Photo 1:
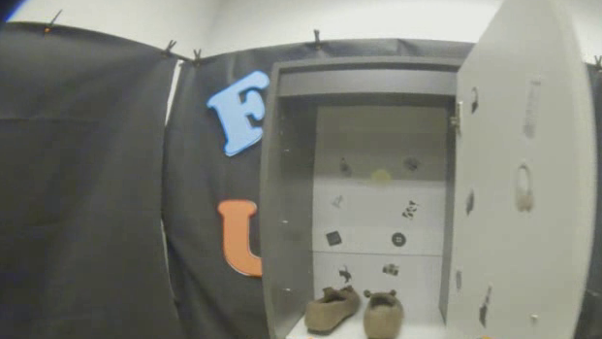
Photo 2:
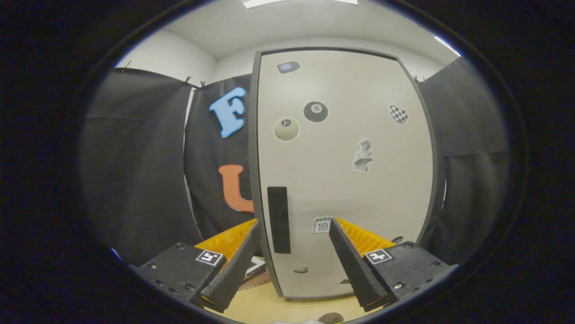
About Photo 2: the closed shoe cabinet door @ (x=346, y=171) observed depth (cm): 24.5
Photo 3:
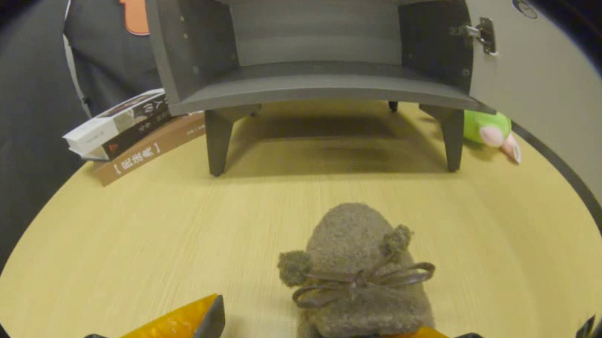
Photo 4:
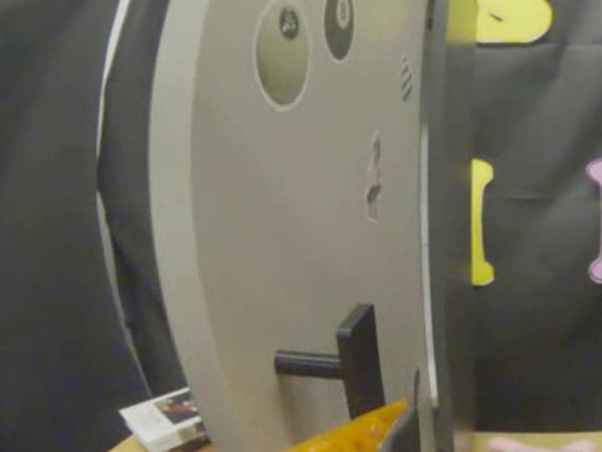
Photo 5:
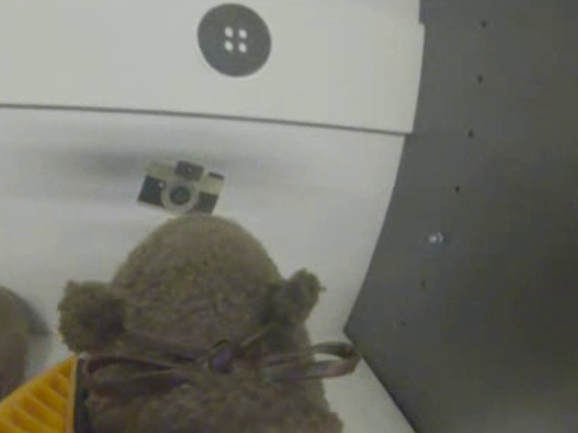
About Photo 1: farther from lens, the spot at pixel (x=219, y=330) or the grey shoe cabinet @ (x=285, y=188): spot at pixel (x=219, y=330)
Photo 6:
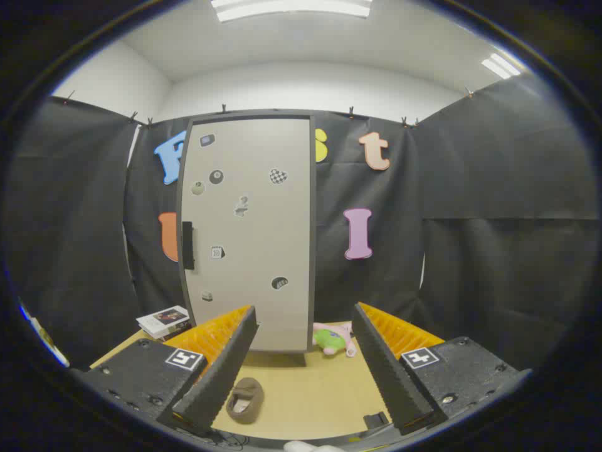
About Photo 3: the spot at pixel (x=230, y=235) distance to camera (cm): 22.8
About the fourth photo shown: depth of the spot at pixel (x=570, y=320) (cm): 81.5
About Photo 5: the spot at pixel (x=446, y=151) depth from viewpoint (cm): 24.3
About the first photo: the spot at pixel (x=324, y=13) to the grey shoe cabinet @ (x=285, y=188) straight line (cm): 109.2
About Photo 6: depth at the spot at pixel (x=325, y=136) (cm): 109.7
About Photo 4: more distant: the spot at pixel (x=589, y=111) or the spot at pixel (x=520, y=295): spot at pixel (x=520, y=295)
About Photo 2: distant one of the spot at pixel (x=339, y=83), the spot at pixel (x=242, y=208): spot at pixel (x=242, y=208)
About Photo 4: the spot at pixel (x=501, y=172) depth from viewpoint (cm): 85.5
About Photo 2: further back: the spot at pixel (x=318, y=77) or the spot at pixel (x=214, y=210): spot at pixel (x=214, y=210)
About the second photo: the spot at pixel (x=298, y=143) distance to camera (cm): 25.5
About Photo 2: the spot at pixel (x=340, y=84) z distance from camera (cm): 25.2
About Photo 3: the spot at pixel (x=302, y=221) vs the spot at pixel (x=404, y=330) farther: spot at pixel (x=302, y=221)
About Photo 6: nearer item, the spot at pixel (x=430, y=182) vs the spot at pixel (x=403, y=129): spot at pixel (x=430, y=182)
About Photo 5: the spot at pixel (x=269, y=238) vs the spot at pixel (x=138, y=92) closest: spot at pixel (x=138, y=92)
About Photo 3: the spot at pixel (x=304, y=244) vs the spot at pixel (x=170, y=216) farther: spot at pixel (x=170, y=216)
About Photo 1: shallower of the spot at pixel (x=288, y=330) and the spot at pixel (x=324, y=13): spot at pixel (x=288, y=330)
